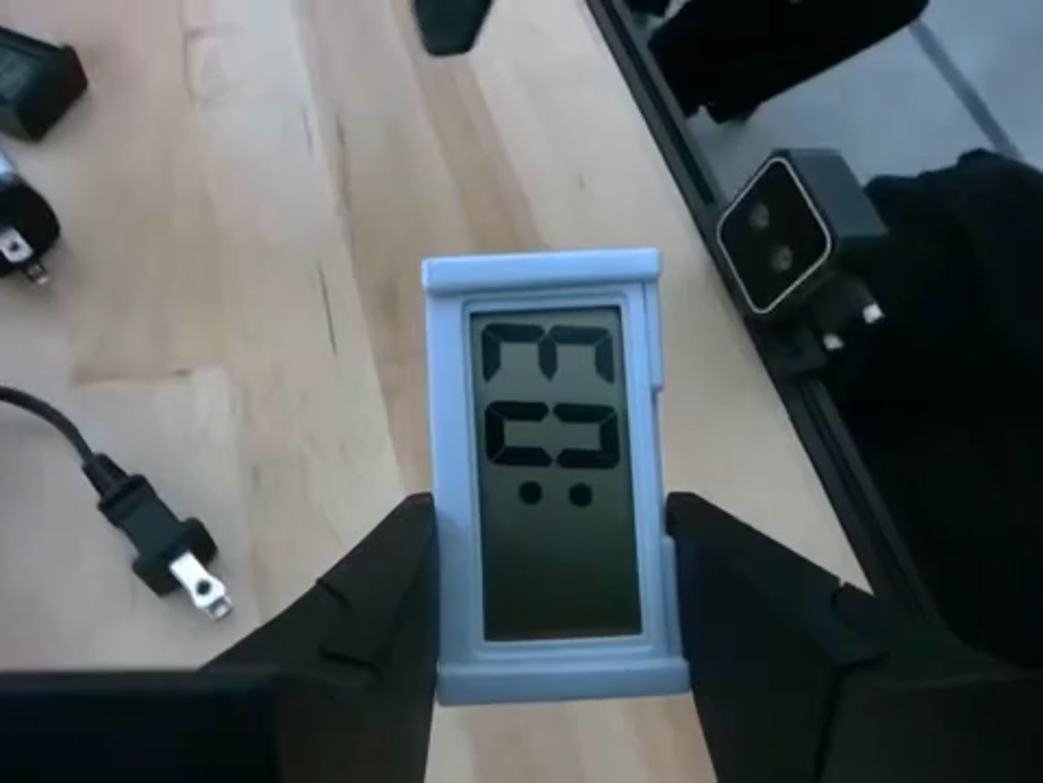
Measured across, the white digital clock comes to 31 mm.
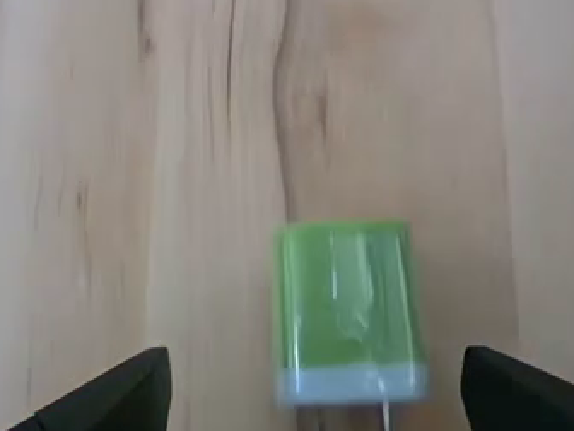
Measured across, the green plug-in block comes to 26 mm.
